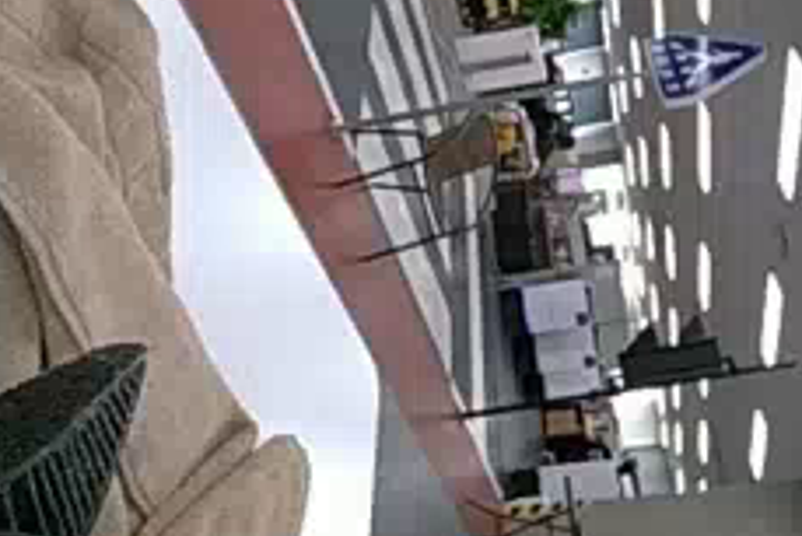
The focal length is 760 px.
**What is the depth value of the blue-and-white sign at (709, 68)?**
3.30 metres

**How about the blue-and-white sign at (709, 68), does it exceed 0.3 metres across?**
yes

